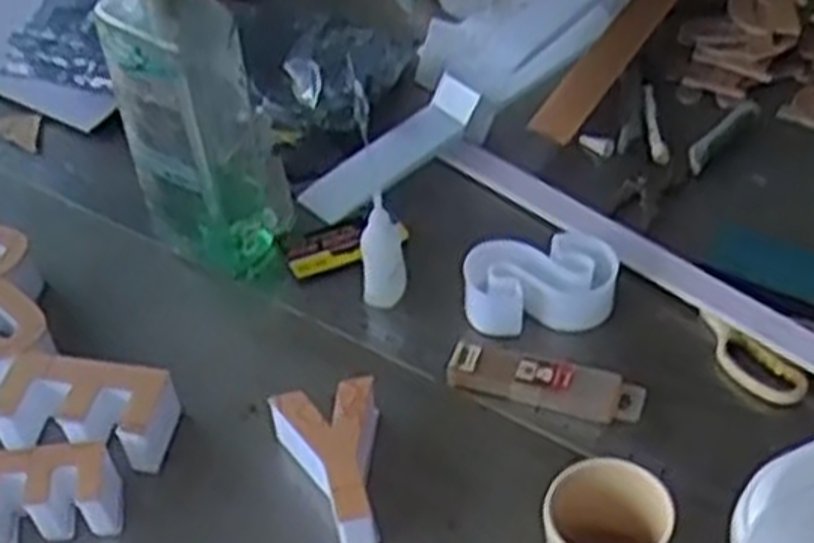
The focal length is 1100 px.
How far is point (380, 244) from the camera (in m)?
0.806
